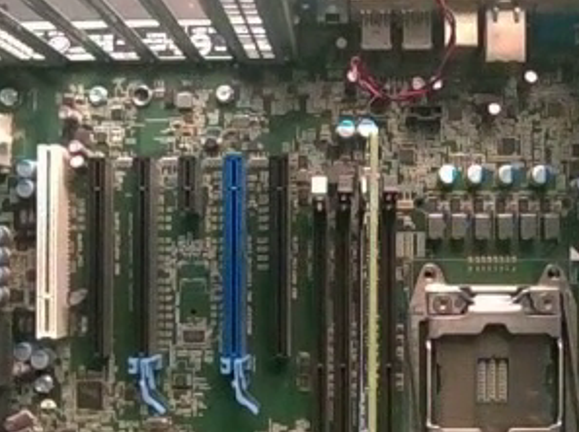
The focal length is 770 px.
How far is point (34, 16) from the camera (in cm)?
28.1
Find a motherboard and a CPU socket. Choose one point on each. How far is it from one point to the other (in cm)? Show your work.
Motherboard: at (299, 296), depth ~ 34.8 cm
CPU socket: at (498, 403), depth ~ 34.4 cm
Difference in the image plane ~ 10.1 cm
Depth difference = 34.8 - 34.4 = 0.4 cm
Total distance = sqrt(difference in the image plane**2 + depth difference**2) = sqrt(10.1**2 + 0.4**2) = 10.1 cm
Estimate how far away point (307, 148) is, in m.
0.350
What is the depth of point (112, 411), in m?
0.349
